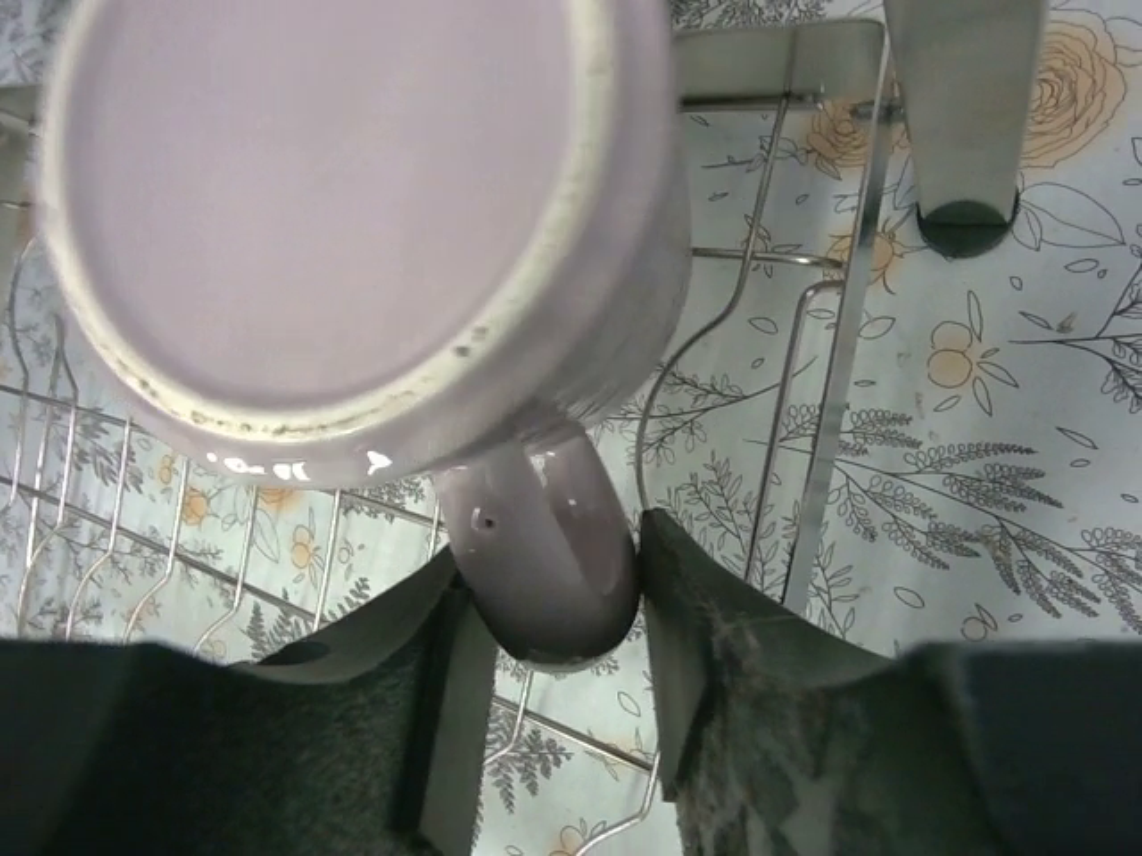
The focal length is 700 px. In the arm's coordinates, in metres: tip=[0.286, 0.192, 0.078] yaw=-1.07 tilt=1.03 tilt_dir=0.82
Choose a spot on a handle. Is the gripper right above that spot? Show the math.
Handle: pixel (541, 543)
Going straight down, the gripper lands at: (686, 513)
Error right in the picture ≈ 0.018 m, ignoring height (the point only appears left of the landing spot because of the viewpoint)
Error up in the picture ≈ -0.001 m
Picture right, in the arm's axes = (cos(yaw), sin(yaw)) = (cos(-1.07), sin(-1.07)) = (0.480, -0.877)
Picture up, in the arm's axes = (-sin(yaw), cos(yaw)) = (0.877, 0.480)
Move = error right * picture right + error up * picture up = 0.018 * (0.480, -0.877) + (-0.001) * (0.877, 0.480) = (0.008, -0.016) m
Target = tip + move = (0.286, 0.192) + (0.008, -0.016) = (0.294, 0.176) m
Distance to move = sqrt(0.008^2 + (-0.016)^2) = 0.018 m
Lined up (within 0.02 m)? 0.018 < 0.02, so yes
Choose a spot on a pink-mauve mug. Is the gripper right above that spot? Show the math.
Pink-mauve mug: pixel (366, 239)
Going straight down, the gripper lands at: (686, 513)
Error right in the picture ≈ 0.006 m, ignoring height (the point only appears left of the landing spot because of the viewpoint)
Error up in the picture ≈ 0.040 m
Picture right, in the arm's axes = (cos(yaw), sin(yaw)) = (cos(-1.07), sin(-1.07)) = (0.480, -0.877)
Picture up, in the arm's axes = (-sin(yaw), cos(yaw)) = (0.877, 0.480)
Move = error right * picture right + error up * picture up = 0.006 * (0.480, -0.877) + 0.040 * (0.877, 0.480) = (0.038, 0.014) m
Target = tip + move = (0.286, 0.192) + (0.038, 0.014) = (0.324, 0.206) m
Distance to move = sqrt(0.038^2 + 0.014^2) = 0.040 m
Lined up (within 0.02 m)? 0.040 >= 0.02, so no
